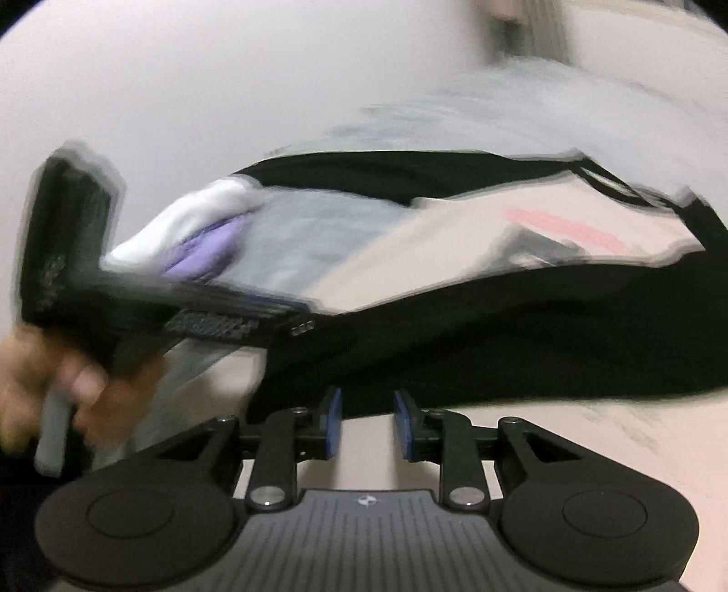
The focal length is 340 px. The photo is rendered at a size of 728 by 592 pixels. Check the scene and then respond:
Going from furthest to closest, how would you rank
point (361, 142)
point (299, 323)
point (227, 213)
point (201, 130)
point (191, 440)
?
point (201, 130), point (361, 142), point (227, 213), point (299, 323), point (191, 440)

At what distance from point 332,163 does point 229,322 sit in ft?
1.194

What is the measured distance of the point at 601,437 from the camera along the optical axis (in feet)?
0.427

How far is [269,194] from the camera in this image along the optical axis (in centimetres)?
42.5

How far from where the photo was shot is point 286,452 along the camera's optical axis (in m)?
0.069

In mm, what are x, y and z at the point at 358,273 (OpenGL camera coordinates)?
(-7, 33, -264)

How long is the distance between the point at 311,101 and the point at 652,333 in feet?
4.475

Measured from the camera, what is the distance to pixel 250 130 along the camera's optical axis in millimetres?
1036

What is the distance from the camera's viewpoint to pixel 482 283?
217 millimetres

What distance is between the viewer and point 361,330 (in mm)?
190

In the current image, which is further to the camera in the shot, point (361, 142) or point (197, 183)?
point (197, 183)

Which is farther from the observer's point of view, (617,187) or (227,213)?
(227,213)

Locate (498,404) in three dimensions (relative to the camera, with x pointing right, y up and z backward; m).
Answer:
(0.067, -0.045, -0.159)

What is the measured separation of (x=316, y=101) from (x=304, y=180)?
1003 mm

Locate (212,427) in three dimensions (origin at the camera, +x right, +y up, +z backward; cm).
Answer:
(-4.0, -2.9, -7.8)

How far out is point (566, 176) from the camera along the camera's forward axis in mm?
290

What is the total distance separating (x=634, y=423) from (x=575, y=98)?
0.766 meters

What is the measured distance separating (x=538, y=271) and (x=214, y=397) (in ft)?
0.776

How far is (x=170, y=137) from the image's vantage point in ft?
2.814

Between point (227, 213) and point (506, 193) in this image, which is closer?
point (506, 193)

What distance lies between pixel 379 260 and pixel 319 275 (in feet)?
0.169

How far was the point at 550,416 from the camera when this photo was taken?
0.480ft

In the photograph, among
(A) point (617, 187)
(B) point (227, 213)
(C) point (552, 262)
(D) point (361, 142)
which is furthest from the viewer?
(D) point (361, 142)
